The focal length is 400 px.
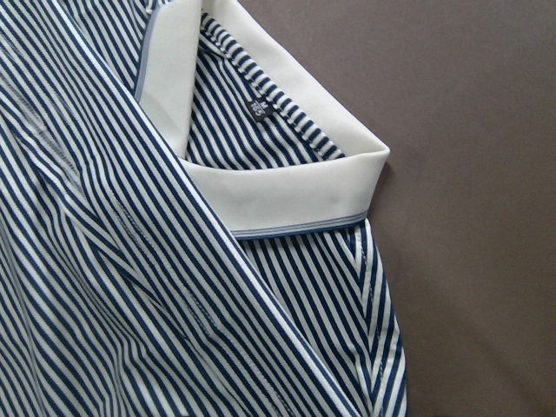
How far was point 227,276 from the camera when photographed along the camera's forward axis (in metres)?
0.220

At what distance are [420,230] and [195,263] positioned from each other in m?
0.126

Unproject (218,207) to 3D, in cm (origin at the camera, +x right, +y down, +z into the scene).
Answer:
(-3.6, 0.0, 24.2)

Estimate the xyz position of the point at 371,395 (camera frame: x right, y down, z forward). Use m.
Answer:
(0.047, 0.097, 0.205)

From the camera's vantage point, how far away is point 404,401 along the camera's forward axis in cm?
20.2

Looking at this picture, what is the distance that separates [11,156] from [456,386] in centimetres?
30.8

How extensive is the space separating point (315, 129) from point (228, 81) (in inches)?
2.67

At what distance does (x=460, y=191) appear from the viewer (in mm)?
219

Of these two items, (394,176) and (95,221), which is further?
(95,221)

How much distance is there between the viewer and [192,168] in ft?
0.820

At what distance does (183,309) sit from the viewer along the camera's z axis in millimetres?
227

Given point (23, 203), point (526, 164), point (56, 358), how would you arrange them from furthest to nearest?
point (23, 203) → point (56, 358) → point (526, 164)

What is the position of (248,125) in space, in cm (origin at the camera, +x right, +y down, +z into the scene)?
(-1.9, -5.1, 24.9)

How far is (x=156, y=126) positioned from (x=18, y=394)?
189mm

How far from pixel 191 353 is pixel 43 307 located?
10.1 cm

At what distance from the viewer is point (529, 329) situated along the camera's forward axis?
201mm

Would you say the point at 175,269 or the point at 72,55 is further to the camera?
the point at 72,55

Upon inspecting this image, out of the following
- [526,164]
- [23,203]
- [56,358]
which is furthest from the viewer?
[23,203]

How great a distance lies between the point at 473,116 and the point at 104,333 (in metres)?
0.250

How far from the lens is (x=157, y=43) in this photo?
0.856 ft

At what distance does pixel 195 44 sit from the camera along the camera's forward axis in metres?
0.256

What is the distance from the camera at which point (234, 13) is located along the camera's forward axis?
0.255 m

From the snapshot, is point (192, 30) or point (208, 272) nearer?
point (208, 272)
